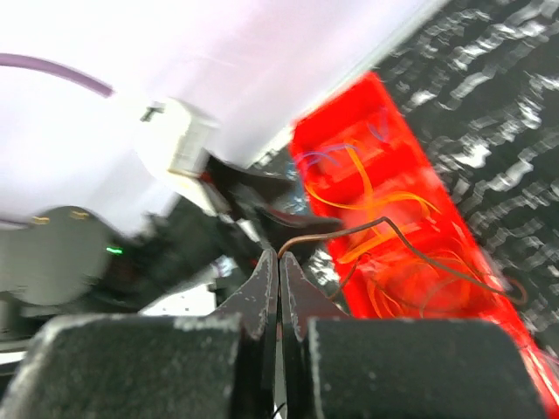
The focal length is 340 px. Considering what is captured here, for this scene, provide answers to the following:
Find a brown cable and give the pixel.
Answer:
(384, 220)

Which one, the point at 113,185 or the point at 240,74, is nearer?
the point at 240,74

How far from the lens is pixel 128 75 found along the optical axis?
1.588 feet

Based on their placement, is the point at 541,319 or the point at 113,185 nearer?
the point at 541,319

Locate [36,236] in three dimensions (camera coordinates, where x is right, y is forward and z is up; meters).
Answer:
(-0.135, 0.185, -0.013)

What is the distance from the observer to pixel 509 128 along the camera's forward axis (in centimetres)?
45.6

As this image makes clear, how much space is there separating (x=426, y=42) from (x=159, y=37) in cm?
41.2

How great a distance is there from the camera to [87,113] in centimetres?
50.0

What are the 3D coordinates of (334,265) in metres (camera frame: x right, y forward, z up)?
(0.075, 0.494, -0.076)

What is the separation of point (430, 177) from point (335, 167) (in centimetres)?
18.6

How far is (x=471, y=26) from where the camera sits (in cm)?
51.7

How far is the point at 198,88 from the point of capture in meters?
0.55

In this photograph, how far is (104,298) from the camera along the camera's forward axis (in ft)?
0.65

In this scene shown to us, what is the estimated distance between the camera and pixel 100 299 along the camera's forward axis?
0.20m

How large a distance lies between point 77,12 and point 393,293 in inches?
21.12

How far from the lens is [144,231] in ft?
0.86

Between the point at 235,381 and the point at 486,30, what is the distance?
630 millimetres

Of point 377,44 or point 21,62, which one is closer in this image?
point 21,62
